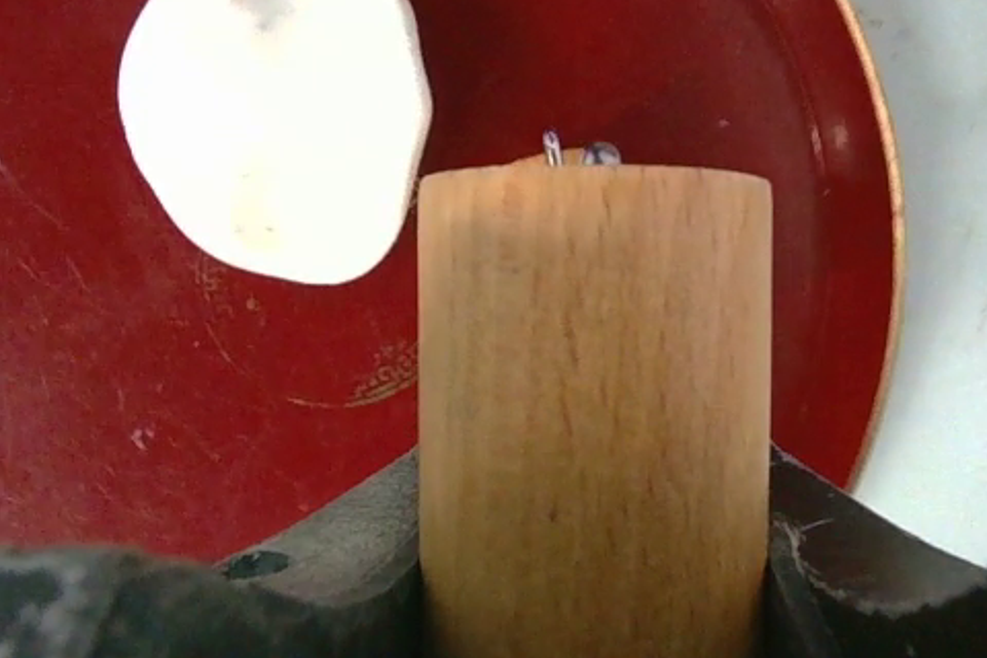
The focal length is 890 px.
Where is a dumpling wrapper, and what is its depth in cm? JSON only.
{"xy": [272, 107], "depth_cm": 21.6}
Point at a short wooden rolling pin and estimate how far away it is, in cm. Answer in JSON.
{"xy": [595, 391], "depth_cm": 7.6}
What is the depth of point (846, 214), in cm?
25.4
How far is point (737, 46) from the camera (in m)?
0.247
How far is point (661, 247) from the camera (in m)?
0.076
